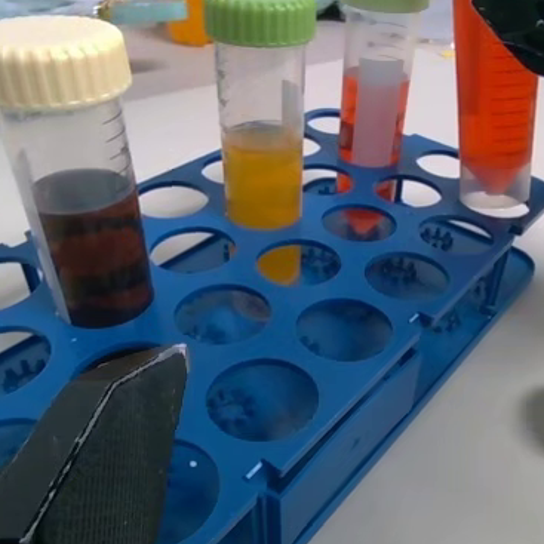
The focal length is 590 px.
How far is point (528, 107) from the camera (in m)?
0.209
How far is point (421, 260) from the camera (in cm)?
21.0
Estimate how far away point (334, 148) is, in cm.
26.9
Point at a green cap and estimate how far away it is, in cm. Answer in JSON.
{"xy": [246, 14], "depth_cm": 16.8}
